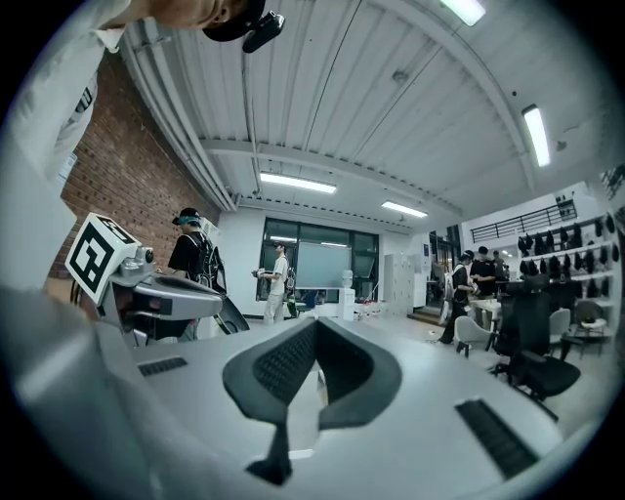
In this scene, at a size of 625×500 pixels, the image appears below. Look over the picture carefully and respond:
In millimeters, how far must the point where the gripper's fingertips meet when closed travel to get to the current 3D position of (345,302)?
3597

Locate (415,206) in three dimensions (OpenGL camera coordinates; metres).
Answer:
(2.377, 0.968, -3.154)

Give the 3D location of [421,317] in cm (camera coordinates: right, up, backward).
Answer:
(279.0, -194.6, -327.0)

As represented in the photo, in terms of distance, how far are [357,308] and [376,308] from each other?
56.5 cm

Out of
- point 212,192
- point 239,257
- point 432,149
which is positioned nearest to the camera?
point 432,149

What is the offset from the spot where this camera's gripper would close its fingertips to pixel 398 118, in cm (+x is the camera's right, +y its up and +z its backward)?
(91.0, 148.2, -110.5)

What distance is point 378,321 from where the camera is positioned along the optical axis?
3374 mm

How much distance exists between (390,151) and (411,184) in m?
0.99

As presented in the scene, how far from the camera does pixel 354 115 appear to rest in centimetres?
129.6

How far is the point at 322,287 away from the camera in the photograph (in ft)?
13.16

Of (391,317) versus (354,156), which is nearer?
(354,156)

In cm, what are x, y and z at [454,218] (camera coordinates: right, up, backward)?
(367.3, 75.1, -308.6)

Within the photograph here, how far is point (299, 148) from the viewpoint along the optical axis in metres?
1.89

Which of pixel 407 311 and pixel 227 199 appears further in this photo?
pixel 407 311

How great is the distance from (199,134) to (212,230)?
1.73 meters

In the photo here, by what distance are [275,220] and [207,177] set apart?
2189mm

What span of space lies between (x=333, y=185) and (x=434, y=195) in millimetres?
2229

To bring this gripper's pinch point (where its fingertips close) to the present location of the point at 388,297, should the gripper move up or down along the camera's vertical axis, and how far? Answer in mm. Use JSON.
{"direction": "down", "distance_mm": 1410}

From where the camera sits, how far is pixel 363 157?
1.95 meters

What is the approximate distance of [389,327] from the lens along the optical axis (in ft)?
9.67

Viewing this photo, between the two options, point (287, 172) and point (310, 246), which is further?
point (310, 246)

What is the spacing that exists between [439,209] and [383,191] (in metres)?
1.64

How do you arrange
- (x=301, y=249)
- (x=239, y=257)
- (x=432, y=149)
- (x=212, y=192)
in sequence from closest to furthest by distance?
(x=432, y=149)
(x=212, y=192)
(x=239, y=257)
(x=301, y=249)

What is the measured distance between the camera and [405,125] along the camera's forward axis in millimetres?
1277

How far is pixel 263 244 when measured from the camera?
3.73 meters

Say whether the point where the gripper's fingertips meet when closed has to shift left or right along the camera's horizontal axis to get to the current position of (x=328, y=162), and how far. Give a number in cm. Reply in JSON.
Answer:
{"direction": "right", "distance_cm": 15.9}

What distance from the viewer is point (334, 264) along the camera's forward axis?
165.63 inches
